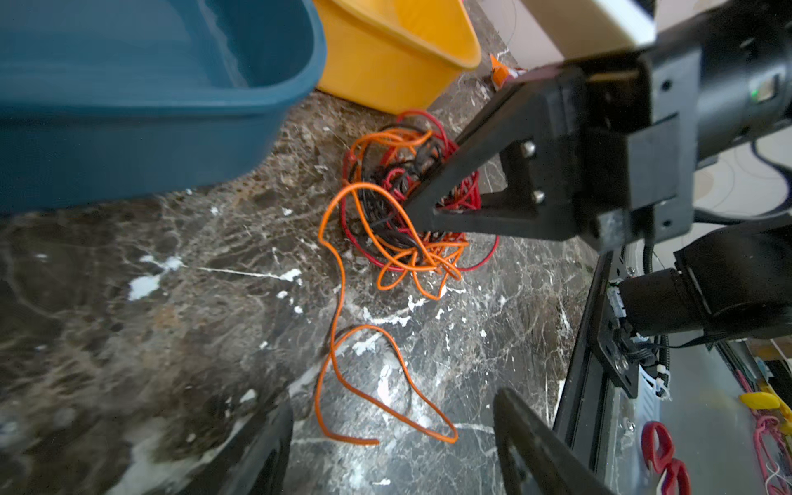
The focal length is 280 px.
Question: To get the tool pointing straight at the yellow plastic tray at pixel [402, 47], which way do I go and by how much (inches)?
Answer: 0.3 inches right, 4.5 inches up

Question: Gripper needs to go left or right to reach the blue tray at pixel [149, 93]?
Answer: left

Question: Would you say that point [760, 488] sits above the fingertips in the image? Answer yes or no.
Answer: no

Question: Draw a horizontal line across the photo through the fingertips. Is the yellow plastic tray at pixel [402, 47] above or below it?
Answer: above

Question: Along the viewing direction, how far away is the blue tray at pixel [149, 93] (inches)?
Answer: 2.7 inches

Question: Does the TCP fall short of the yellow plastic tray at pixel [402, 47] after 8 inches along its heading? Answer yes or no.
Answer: no

